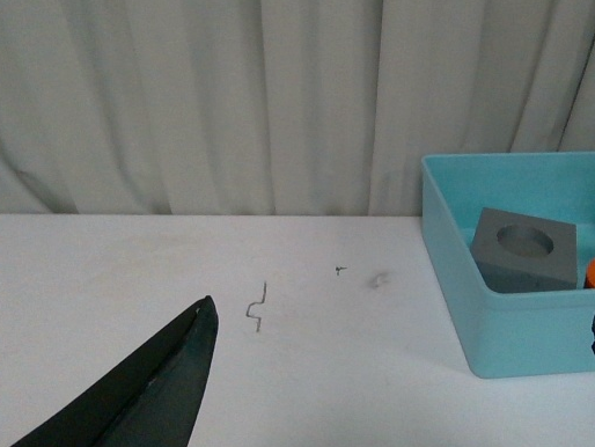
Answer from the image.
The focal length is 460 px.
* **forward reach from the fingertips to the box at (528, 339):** 182mm.
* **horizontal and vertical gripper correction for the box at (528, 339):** 128mm to the right; 201mm down.
